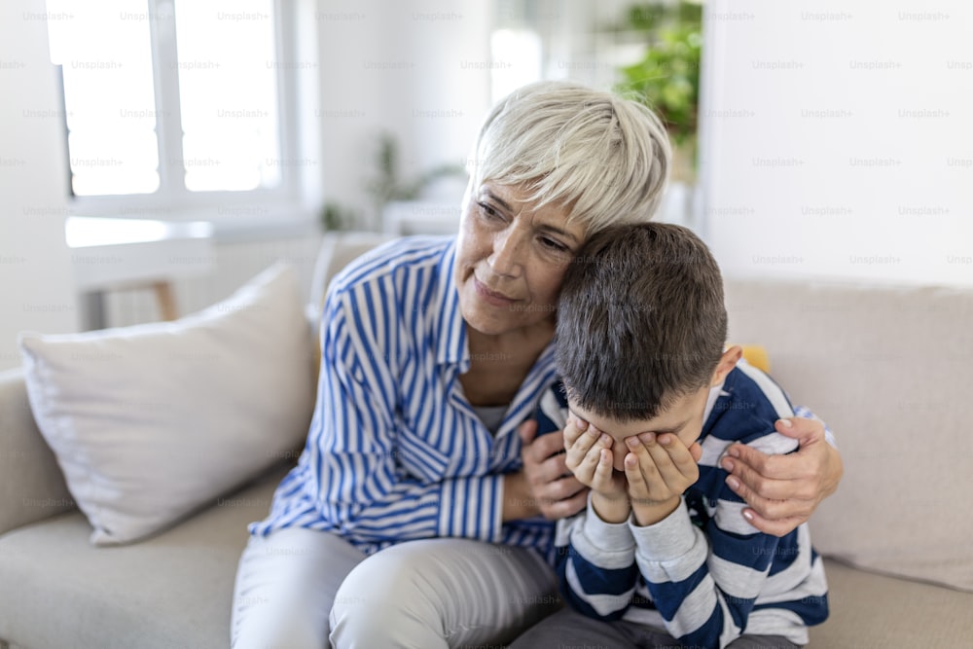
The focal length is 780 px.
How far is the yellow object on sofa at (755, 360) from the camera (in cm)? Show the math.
Edges: (743, 358), (769, 358)
Real span ≈ 4.4 cm
Span in the image = 769 - 743 = 26 px
Depth = focal length * real span / span in the image = 780 * 4.4 / 26 = 132.0 cm
